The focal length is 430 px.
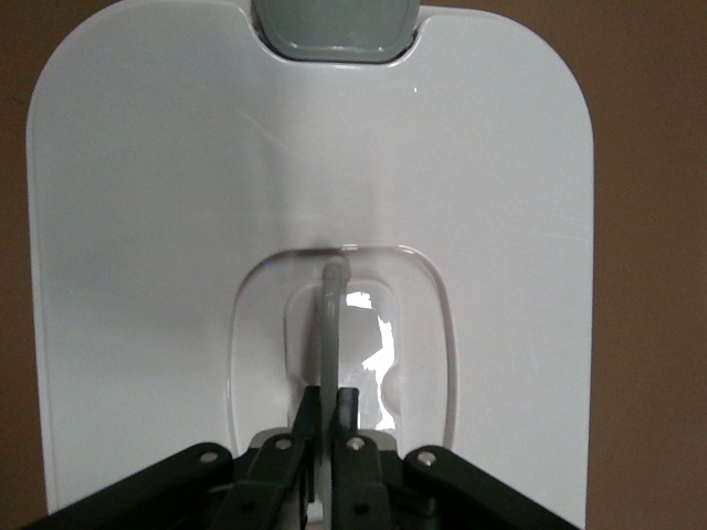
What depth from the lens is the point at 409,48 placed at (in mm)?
190

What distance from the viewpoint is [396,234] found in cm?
20.0

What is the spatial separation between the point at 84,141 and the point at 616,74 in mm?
395

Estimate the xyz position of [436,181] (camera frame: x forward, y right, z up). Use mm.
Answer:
(198, 37, 41)

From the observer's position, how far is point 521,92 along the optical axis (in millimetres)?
199

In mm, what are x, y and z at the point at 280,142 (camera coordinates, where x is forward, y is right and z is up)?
(186, -33, 55)

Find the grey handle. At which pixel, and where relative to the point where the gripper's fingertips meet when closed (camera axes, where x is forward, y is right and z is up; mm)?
[330, 331], offset (-3, 1, 39)

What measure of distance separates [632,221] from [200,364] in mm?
367

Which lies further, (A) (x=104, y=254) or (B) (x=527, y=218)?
(B) (x=527, y=218)

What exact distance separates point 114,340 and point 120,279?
0.026m

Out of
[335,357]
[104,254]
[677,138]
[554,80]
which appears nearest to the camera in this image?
[335,357]

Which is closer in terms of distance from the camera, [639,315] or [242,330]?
[242,330]

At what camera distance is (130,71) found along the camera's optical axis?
0.172 meters

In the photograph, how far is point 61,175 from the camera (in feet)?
0.568

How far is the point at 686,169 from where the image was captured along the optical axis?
0.375 metres

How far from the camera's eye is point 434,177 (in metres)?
0.198

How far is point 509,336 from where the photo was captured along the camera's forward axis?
20.8 cm

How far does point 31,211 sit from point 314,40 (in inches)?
5.38
